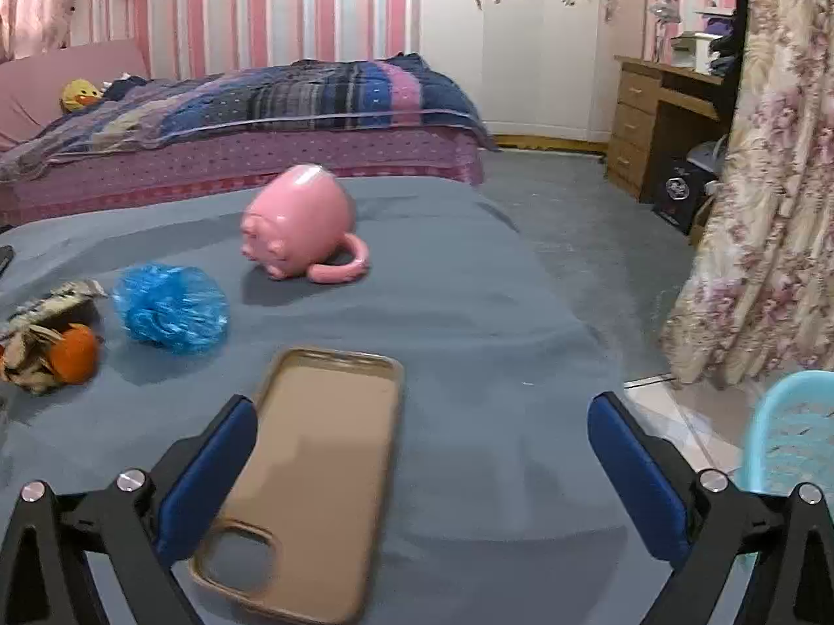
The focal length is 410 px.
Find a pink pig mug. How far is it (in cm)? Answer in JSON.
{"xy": [301, 224], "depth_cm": 28.3}
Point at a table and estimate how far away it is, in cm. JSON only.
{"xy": [472, 320], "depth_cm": 26.0}
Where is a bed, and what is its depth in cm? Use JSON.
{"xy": [232, 129], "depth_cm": 104.2}
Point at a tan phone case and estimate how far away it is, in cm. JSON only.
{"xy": [314, 477], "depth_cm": 16.6}
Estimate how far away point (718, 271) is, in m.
0.640
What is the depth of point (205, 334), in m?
0.230
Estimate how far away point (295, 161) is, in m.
1.118
